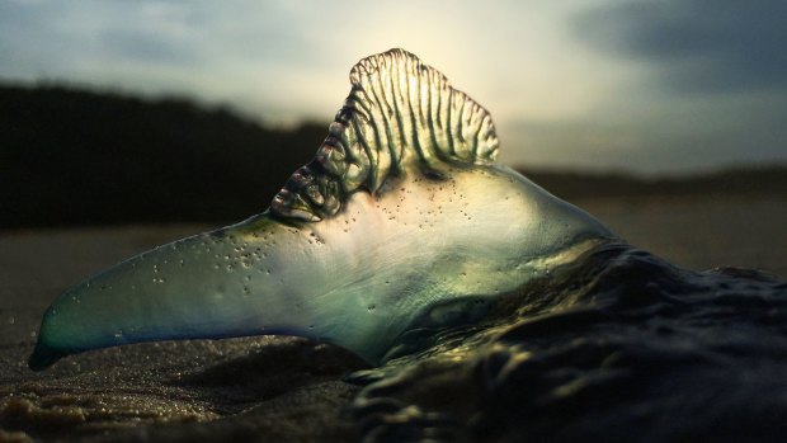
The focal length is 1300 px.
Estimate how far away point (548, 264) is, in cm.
14.7
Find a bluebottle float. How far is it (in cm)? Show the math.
Location: (344, 238)
Edge pixels: (29, 359), (522, 177)
Apparent size = √((522 − 29)² + (359 − 177)²) = 526 px
True size ≈ 5.8 cm
Depth = focal length × true size / apparent size = 1300 × 5.8 / 526 = 14.3 cm
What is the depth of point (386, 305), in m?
0.14
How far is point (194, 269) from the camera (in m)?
0.14
